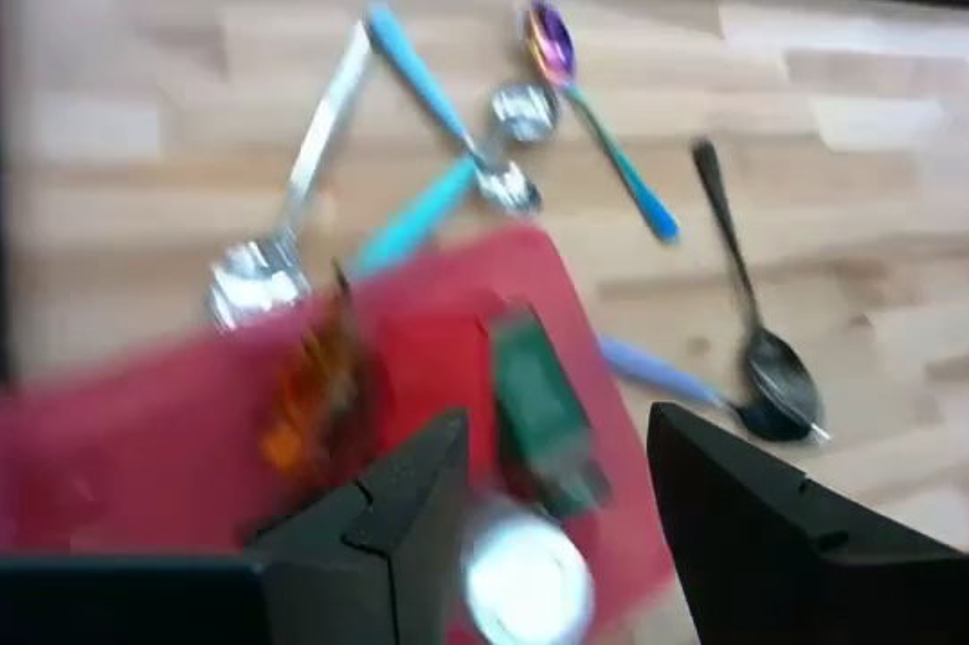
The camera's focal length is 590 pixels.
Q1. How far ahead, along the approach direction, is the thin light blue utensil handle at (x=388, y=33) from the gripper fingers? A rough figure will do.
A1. Roughly 0.29 metres ahead of the tips.

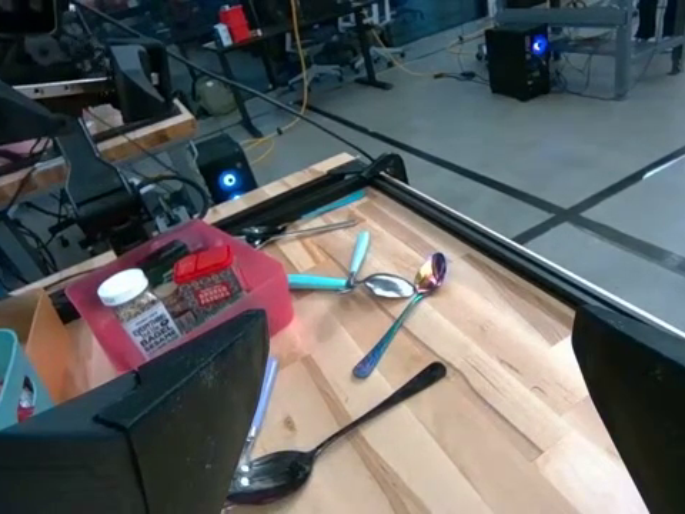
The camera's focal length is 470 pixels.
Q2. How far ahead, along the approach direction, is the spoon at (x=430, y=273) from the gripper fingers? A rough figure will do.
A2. Roughly 0.38 metres ahead of the tips.

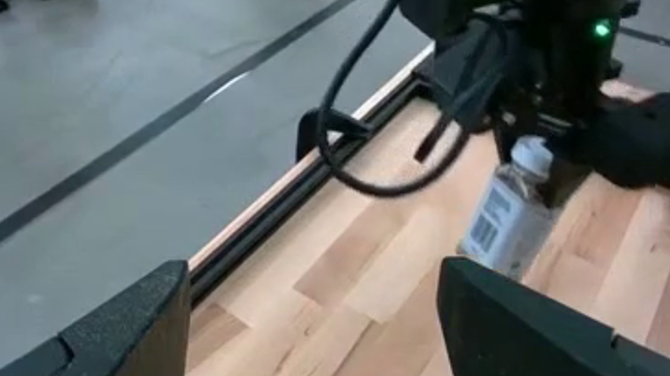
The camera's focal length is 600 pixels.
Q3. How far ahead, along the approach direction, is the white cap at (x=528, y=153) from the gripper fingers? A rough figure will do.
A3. Roughly 0.27 metres ahead of the tips.

